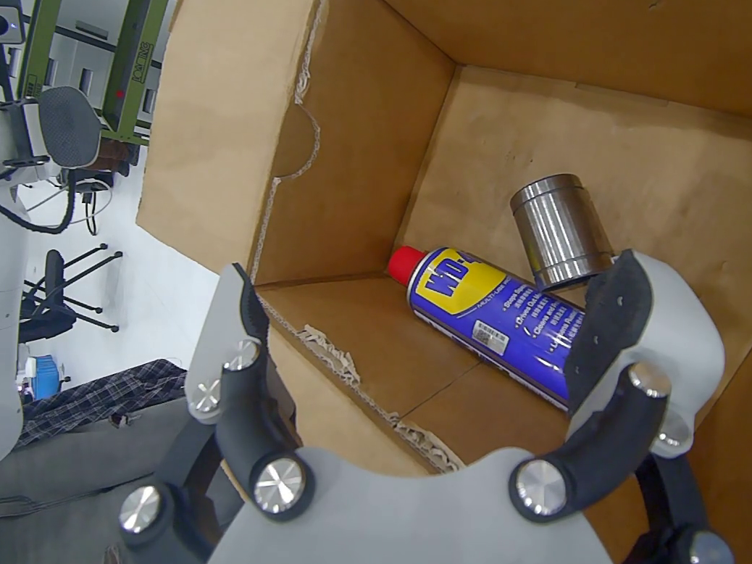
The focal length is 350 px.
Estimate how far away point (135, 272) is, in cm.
222.1
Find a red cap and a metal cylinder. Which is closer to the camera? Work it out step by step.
Red cap: pixel (406, 259), depth: about 29.8 cm
Metal cylinder: pixel (566, 246), depth: about 21.9 cm
Compare the depths: 21.9 < 29.8
Answer: metal cylinder
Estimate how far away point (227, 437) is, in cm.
6.6
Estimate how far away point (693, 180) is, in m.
0.221
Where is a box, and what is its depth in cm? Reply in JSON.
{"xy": [698, 49], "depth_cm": 15.4}
